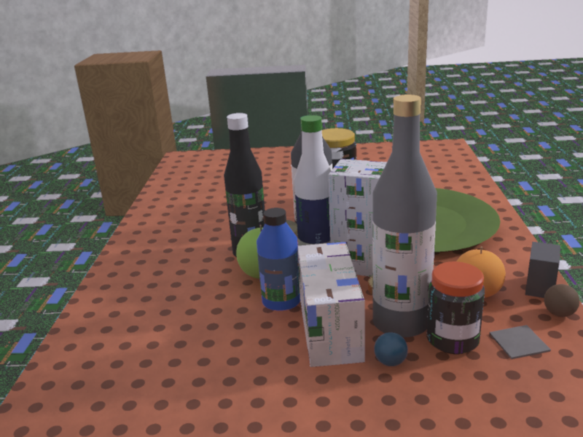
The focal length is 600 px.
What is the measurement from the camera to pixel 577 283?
6.636ft

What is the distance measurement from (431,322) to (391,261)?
0.090 meters

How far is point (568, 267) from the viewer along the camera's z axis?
211.7cm

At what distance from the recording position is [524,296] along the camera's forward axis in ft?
2.734

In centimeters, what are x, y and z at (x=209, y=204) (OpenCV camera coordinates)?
(-16.2, -2.8, 118.0)

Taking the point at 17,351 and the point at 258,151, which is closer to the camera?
the point at 258,151

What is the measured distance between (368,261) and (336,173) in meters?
0.144

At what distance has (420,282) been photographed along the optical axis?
73.4 cm

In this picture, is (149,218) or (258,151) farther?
(258,151)

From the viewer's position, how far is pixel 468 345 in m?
0.719

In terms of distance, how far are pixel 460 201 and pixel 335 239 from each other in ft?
1.063

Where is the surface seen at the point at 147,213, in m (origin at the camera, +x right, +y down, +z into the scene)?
(-0.279, -0.011, 1.159)

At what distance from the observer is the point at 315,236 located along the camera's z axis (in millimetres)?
915

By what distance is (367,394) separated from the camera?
2.219 ft

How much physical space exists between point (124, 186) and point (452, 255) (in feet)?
6.556

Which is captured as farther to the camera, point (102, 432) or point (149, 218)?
point (149, 218)

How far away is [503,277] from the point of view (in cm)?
81.2
